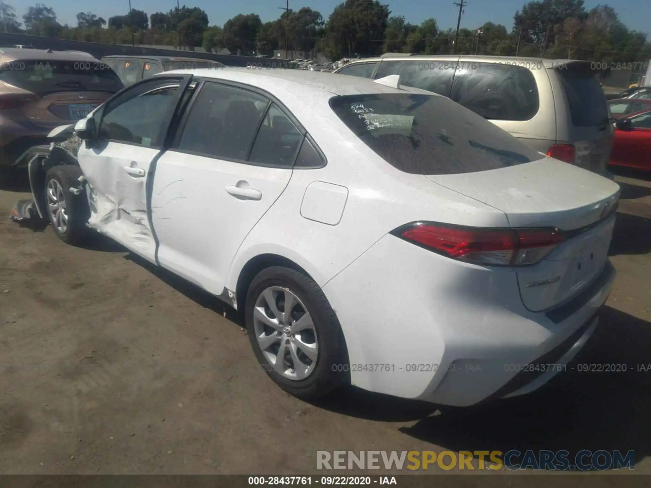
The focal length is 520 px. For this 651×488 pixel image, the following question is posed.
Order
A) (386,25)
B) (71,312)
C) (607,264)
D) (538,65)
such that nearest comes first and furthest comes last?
(607,264) < (71,312) < (538,65) < (386,25)

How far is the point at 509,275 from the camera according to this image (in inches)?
84.5

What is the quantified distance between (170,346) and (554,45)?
173 feet

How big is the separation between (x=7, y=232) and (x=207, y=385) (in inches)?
139

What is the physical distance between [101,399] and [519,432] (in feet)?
7.36

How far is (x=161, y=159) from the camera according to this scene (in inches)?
137

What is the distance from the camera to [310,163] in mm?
2654

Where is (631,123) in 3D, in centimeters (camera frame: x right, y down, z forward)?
(528, -208, 897)

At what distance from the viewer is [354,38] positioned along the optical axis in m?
55.4

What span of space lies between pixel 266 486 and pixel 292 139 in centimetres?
172

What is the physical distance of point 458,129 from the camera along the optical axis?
302 cm

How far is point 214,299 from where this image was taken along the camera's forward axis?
3.99m

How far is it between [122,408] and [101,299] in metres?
1.40

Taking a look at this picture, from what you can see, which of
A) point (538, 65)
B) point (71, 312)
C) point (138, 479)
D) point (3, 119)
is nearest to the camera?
point (138, 479)

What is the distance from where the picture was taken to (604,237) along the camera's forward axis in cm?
265

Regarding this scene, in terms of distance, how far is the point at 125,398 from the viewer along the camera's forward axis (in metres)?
2.84

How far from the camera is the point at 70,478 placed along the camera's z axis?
91.0 inches

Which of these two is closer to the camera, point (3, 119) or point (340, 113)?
point (340, 113)

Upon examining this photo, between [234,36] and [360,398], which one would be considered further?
[234,36]

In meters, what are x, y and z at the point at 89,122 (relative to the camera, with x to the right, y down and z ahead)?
(-1.88, -0.97, 4.15)

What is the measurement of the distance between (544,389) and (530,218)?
1399mm

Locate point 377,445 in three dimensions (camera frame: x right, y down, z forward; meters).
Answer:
(0.26, 1.00, 2.59)
